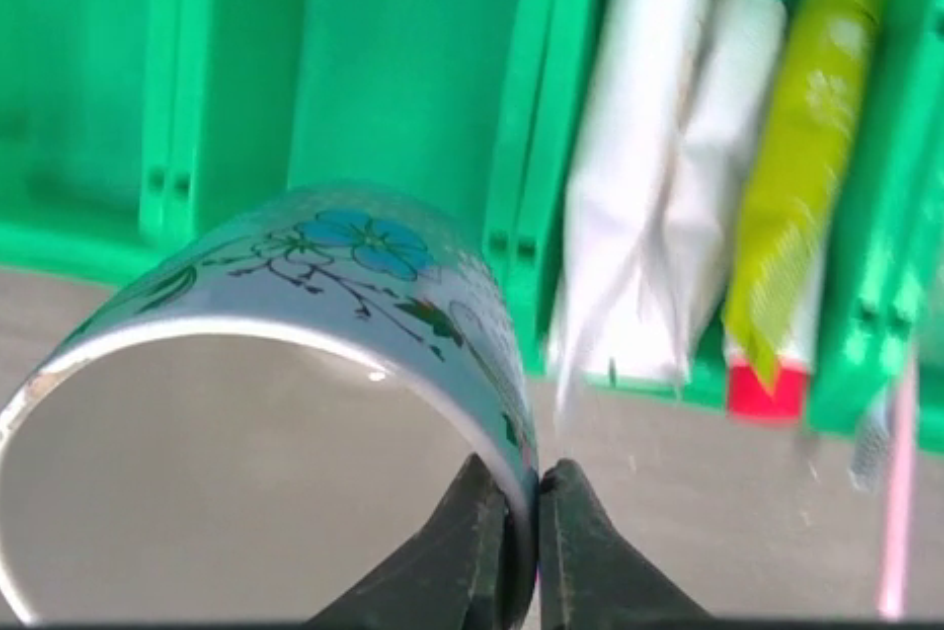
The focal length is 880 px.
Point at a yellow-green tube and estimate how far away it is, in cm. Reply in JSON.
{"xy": [795, 177], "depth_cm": 27.7}
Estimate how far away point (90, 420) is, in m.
0.140
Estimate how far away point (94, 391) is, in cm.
13.9
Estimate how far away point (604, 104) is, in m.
0.281
